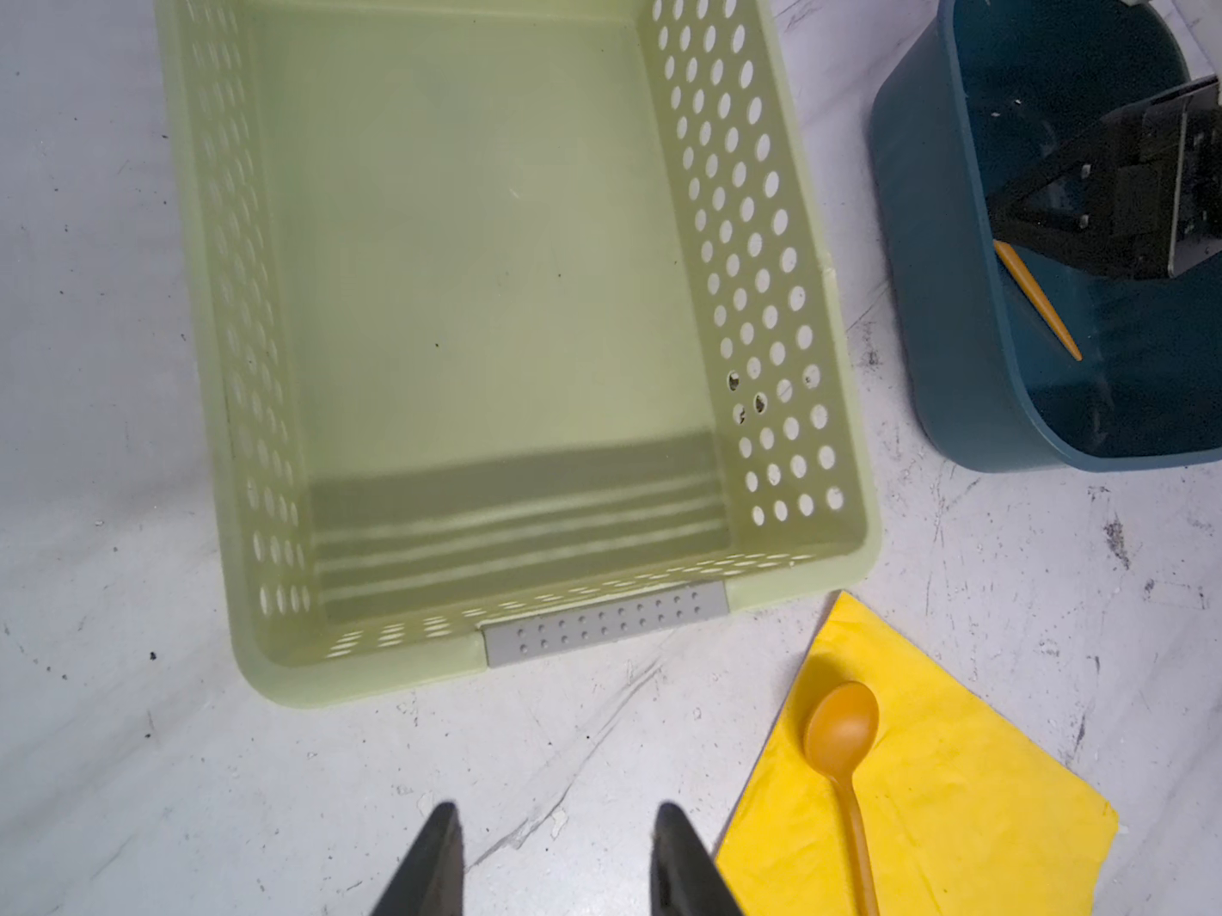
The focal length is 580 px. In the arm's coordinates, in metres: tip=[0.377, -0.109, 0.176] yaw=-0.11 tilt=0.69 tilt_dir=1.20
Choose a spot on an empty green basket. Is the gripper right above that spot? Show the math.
Empty green basket: at (510, 362)
Where the gripper would land: (479, 715)
Error right in the image ≈ 0.010 m
Error up in the image ≈ 0.145 m
Image right, in the arm's axes = (cos(yaw), sin(yaw)) = (cos(-0.11), sin(-0.11)) = (0.994, -0.110)
Image up, in the arm's axes = (-sin(yaw), cos(yaw)) = (0.110, 0.994)
Move = error right · image right + error up · image up = 0.010 · (0.994, -0.110) + 0.145 · (0.110, 0.994) = (0.026, 0.143) m
Goal = tip + move = (0.377, -0.109) + (0.026, 0.143) = (0.403, 0.034) m
Distance to move = √(0.026² + 0.143²) = 0.145 m
Lined up (within 0.02 m)? 0.145 ≥ 0.02, so no
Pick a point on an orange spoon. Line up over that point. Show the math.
Orange spoon: at (841, 732)
Where the gripper would land: (479, 715)
Error right in the image ≈ 0.166 m
Error up in the image ≈ -0.011 m
Image right, in the arm's axes = (cos(yaw), sin(yaw)) = (cos(-0.11), sin(-0.11)) = (0.994, -0.110)
Image up, in the arm's axes = (-sin(yaw), cos(yaw)) = (0.110, 0.994)
Move = error right · image right + error up · image up = 0.166 · (0.994, -0.110) + (-0.011) · (0.110, 0.994) = (0.164, -0.029) m
Goal = tip + move = (0.377, -0.109) + (0.164, -0.029) = (0.541, -0.138) m
Distance to move = √(0.164² + (-0.029)²) = 0.167 m
Lined up before moving (within 0.02 m)? 0.167 ≥ 0.02, so no
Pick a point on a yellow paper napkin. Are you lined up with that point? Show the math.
Yellow paper napkin: at (993, 858)
Where the gripper would land: (479, 715)
Error right in the image ≈ 0.259 m
Error up in the image ≈ -0.073 m
Image right, in the arm's axes = (cos(yaw), sin(yaw)) = (cos(-0.11), sin(-0.11)) = (0.994, -0.110)
Image up, in the arm's axes = (-sin(yaw), cos(yaw)) = (0.110, 0.994)
Move = error right · image right + error up · image up = 0.259 · (0.994, -0.110) + (-0.073) · (0.110, 0.994) = (0.249, -0.101) m
Goal = tip + move = (0.377, -0.109) + (0.249, -0.101) = (0.626, -0.210) m
Distance to move = √(0.249² + (-0.101)²) = 0.269 m
Lined up (within 0.02 m)? 0.269 ≥ 0.02, so no
